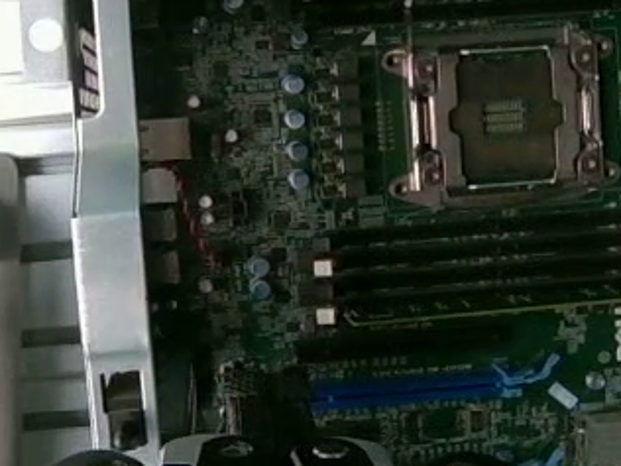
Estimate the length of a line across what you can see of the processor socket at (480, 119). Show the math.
Actual span ~ 8.5 cm
Edge pixels: (407, 124), (599, 112)
Span in the image = sqrt((599 - 407)**2 + (124 - 112)**2) = 192 px
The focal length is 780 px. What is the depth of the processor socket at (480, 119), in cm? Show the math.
Depth = focal length * actual span / span in the image = 780 * 8.5 / 192 = 34.5 cm
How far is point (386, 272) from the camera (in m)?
0.336
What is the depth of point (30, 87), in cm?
35.5
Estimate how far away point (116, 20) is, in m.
0.202
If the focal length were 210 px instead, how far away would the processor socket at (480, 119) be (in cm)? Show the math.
Depth = focal length * actual span / span in the image = 210 * 8.5 / 192 = 9.3 cm
